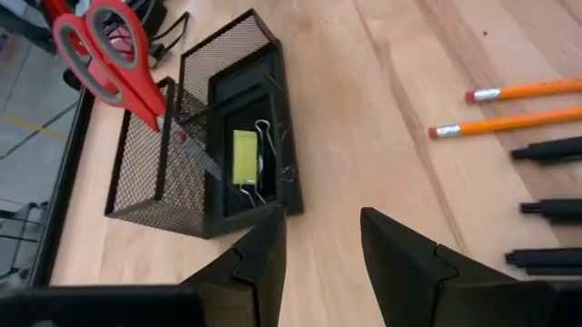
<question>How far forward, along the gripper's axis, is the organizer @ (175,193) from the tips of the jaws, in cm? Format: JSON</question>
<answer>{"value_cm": 9.0}</answer>
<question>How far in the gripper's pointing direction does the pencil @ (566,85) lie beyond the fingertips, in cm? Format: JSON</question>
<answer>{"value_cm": 8.3}</answer>
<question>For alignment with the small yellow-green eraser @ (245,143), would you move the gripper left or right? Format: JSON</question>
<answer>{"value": "left"}</answer>
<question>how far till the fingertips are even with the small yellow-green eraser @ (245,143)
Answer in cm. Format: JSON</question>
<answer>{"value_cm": 15.7}</answer>
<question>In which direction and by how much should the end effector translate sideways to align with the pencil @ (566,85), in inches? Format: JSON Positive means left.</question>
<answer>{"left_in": -6.0}</answer>
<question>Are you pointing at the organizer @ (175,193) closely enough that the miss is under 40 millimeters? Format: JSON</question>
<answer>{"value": false}</answer>
